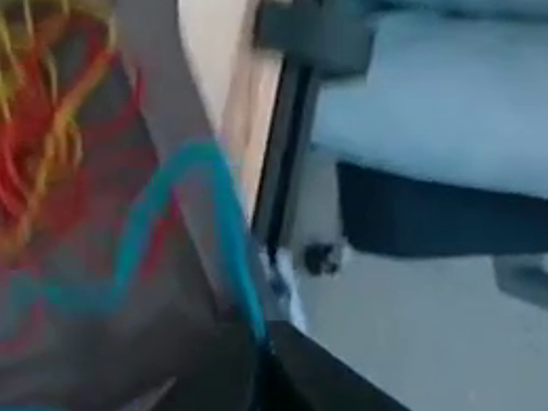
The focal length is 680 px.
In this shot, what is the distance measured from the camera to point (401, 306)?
139.1 centimetres

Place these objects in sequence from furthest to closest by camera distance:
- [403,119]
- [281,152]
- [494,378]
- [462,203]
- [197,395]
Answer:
[494,378], [462,203], [403,119], [281,152], [197,395]

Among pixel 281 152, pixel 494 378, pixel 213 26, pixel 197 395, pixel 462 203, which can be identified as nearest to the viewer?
pixel 197 395

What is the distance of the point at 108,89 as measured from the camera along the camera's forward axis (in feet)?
0.907

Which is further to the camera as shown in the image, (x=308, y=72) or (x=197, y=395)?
(x=308, y=72)

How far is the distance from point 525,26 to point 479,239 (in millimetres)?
213

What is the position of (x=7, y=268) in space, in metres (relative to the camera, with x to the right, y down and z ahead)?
(-0.108, 0.026, 0.265)

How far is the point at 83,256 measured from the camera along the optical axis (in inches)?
10.99

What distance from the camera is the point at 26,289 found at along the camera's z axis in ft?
0.886

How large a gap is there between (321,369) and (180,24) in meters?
0.229

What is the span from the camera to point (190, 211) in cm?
30.0

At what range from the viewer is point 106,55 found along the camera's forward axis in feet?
0.901

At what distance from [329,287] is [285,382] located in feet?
4.045

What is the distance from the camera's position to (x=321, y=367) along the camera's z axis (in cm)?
8.7

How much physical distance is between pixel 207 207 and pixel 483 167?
1.441 ft

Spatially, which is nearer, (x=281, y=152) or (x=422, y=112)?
(x=281, y=152)

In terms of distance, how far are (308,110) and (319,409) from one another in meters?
0.254

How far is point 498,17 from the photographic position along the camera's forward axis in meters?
0.676

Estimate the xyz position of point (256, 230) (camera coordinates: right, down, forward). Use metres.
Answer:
(-0.009, 0.012, 0.316)

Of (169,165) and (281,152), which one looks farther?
(281,152)

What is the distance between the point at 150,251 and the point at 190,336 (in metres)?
0.044

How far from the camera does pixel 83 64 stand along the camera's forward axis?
27.1 cm

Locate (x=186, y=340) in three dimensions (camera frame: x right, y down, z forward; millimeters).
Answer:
(-40, 61, 305)
